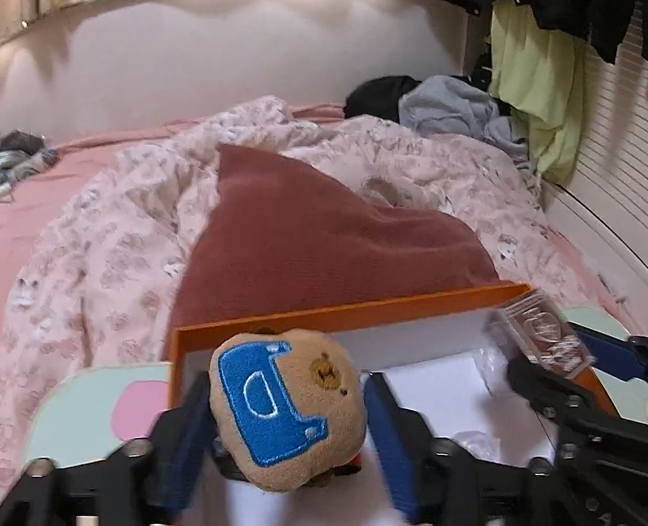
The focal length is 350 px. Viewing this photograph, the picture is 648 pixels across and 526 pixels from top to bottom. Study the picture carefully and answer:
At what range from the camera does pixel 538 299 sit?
0.527ft

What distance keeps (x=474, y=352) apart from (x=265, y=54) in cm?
110.3

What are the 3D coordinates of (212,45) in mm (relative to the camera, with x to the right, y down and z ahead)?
(-337, -725, 927)

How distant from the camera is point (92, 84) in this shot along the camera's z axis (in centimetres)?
88.1

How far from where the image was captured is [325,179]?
35.1 centimetres

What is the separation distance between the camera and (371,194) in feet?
1.600

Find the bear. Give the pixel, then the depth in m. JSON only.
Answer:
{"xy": [290, 414], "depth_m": 0.090}

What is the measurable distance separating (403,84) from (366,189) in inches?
29.35

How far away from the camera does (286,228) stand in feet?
0.947

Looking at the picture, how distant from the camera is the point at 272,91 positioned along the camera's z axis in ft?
3.517

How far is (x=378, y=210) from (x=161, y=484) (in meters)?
0.326

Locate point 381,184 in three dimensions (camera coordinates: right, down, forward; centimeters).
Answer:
(8.7, -11.8, 50.6)

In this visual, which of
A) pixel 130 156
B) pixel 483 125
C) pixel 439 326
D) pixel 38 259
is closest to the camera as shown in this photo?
pixel 439 326

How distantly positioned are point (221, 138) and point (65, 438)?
0.734 meters

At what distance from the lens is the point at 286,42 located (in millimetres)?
975

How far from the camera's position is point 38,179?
816 millimetres

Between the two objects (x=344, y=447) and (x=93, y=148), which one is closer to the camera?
(x=344, y=447)

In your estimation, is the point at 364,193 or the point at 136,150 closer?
the point at 364,193

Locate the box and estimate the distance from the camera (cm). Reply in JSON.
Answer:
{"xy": [347, 313], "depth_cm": 19.5}
